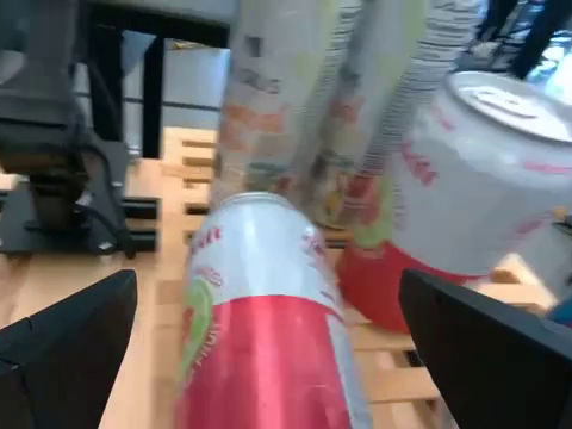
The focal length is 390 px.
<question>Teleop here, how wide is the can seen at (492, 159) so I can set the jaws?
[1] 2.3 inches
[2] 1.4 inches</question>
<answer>1</answer>
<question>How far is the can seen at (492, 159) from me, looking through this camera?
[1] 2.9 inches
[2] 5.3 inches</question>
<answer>2</answer>
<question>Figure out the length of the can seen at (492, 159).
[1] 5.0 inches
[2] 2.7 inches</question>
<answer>1</answer>
